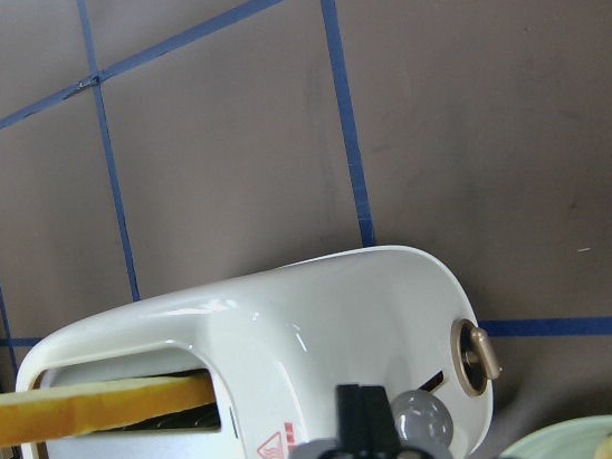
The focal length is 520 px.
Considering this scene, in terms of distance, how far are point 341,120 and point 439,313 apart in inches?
5.78

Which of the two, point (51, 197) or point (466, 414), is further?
point (51, 197)

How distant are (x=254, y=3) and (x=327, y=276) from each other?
0.764 ft

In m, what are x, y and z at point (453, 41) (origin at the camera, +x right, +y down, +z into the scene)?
(0.085, -0.107, 0.292)

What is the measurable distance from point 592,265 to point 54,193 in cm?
48.0

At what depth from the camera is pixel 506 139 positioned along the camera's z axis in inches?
11.16

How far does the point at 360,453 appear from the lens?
116mm

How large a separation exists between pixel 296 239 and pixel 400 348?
169 millimetres

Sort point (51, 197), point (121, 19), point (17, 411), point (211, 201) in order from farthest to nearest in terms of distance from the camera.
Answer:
point (51, 197)
point (121, 19)
point (211, 201)
point (17, 411)

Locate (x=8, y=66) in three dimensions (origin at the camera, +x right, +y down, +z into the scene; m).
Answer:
(-0.304, -0.167, 0.537)

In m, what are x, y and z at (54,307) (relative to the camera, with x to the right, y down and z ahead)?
(-0.266, 0.083, 0.555)

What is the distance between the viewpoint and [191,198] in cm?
42.2

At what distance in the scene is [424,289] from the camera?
0.258 m

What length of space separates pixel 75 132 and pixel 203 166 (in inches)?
6.44

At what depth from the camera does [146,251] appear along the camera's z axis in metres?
0.461

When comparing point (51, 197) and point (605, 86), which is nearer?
point (605, 86)

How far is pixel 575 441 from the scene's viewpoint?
271mm

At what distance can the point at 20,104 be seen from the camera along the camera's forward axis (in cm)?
53.4

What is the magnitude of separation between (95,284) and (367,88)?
1.104ft

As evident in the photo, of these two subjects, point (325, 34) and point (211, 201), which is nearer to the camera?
point (325, 34)

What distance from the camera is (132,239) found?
469 millimetres

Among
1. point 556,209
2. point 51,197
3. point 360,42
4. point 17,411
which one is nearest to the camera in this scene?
point 17,411

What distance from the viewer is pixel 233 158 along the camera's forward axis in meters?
0.392
